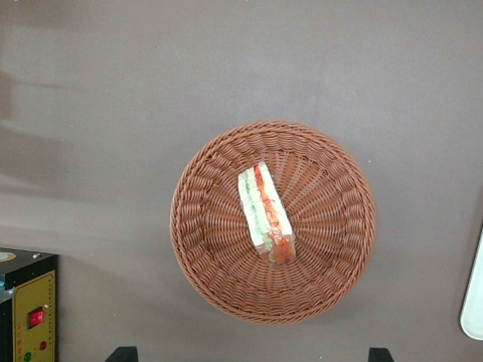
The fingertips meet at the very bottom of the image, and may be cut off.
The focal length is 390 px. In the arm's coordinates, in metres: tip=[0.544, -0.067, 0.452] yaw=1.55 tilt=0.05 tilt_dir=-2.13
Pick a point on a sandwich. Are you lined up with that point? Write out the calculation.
Sandwich: at (265, 212)
Going straight down, the gripper lands at: (285, 234)
Gap right in the image ≈ -0.028 m
Gap up in the image ≈ 0.025 m
Image right, in the arm's axes = (cos(yaw), sin(yaw)) = (cos(1.55), sin(1.55)) = (0.021, 1.000)
Image up, in the arm's axes = (-sin(yaw), cos(yaw)) = (-1.000, 0.021)
Move = gap right · image right + gap up · image up = -0.028 · (0.021, 1.000) + 0.025 · (-1.000, 0.021) = (-0.026, -0.027) m
New position = tip + move = (0.544, -0.067) + (-0.026, -0.027) = (0.518, -0.094) m
Length of the move = √((-0.026)² + (-0.027)²) = 0.037 m
Lined up (within 0.02 m)? 0.037 ≥ 0.02, so no
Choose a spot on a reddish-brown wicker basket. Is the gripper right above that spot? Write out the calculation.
Reddish-brown wicker basket: at (332, 274)
Going straight down, the gripper lands at: (285, 234)
Gap right in the image ≈ 0.067 m
Gap up in the image ≈ -0.077 m
Image right, in the arm's axes = (cos(yaw), sin(yaw)) = (cos(1.55), sin(1.55)) = (0.021, 1.000)
Image up, in the arm's axes = (-sin(yaw), cos(yaw)) = (-1.000, 0.021)
Move = gap right · image right + gap up · image up = 0.067 · (0.021, 1.000) + (-0.077) · (-1.000, 0.021) = (0.078, 0.065) m
New position = tip + move = (0.544, -0.067) + (0.078, 0.065) = (0.622, -0.002) m
Length of the move = √(0.078² + 0.065²) = 0.102 m
Lined up (within 0.02 m)? 0.102 ≥ 0.02, so no
